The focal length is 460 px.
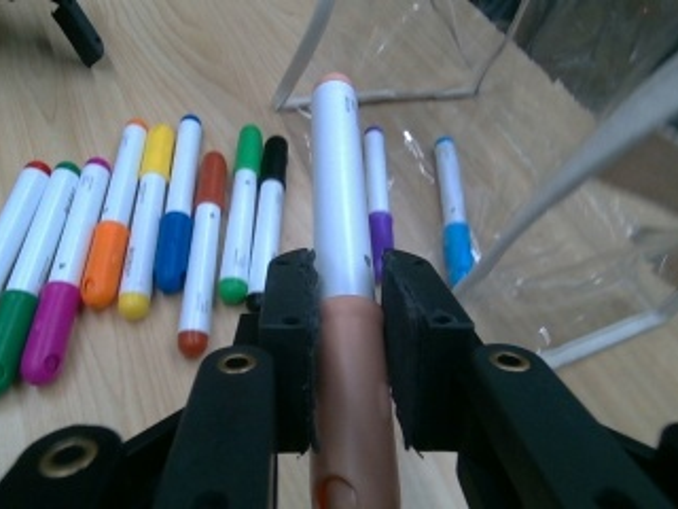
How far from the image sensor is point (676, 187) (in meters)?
0.138

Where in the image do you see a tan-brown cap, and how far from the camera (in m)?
(352, 372), 0.091 m

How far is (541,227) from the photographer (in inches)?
13.72

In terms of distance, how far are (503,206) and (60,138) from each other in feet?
1.012

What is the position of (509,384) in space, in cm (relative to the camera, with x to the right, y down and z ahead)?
(2.3, 1.8, 6.4)

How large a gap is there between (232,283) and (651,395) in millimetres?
255

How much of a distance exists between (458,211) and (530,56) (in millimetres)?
293

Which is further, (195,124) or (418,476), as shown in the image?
(195,124)

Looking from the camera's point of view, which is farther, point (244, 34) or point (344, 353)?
point (244, 34)

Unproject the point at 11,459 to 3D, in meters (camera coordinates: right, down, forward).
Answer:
(-0.133, 0.083, 0.177)

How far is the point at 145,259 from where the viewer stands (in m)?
0.229

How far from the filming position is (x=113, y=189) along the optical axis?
249 mm

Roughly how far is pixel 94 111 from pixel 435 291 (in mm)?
299

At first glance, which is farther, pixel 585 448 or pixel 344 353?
pixel 344 353

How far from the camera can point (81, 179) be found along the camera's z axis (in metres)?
0.249

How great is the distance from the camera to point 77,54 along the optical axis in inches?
12.88

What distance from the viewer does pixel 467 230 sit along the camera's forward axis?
30.6 cm

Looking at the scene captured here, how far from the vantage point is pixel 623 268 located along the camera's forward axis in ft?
1.137
